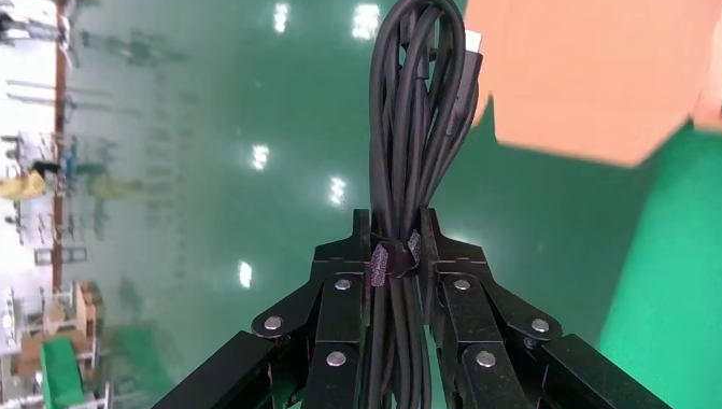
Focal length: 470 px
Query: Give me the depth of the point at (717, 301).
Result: 34.8 centimetres.
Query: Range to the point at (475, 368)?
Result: 9.1 centimetres.
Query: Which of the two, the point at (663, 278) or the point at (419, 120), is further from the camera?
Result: The point at (663, 278).
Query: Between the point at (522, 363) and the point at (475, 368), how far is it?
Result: 2.2 centimetres.
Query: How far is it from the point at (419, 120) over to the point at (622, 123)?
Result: 32.2 centimetres.
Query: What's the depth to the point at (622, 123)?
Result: 39.5 centimetres.
